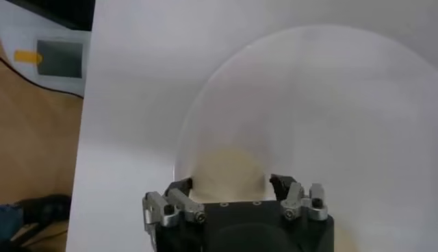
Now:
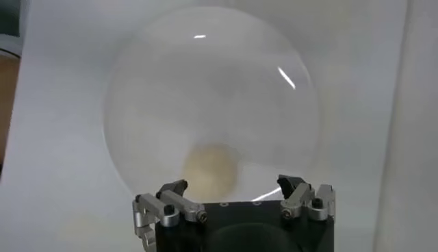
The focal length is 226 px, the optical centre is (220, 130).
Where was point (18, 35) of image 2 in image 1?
[80, 78]
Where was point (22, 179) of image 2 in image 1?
out of view
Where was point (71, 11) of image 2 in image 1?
[131, 59]
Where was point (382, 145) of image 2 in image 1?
out of view
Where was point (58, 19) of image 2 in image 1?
[118, 70]
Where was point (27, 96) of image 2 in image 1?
[87, 165]
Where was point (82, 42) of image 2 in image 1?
[144, 94]
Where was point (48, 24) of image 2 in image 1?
[108, 78]
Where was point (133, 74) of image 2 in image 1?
[206, 127]
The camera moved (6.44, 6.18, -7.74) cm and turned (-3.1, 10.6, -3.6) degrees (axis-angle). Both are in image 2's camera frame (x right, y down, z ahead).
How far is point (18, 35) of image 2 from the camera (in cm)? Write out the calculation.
In image 1: (80, 78)
Lens distortion: small
Corrected for the turn = (80, 78) rotated by (3.1, -10.6, 3.6) degrees = (15, 44)
Disparity in y = 44 - 35 = 9 px, too small to triangulate
Depth by eye: about 72.6 cm
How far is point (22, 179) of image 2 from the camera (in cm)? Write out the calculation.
In image 1: out of view, so can't triangulate
Depth by eye: about 30.4 cm
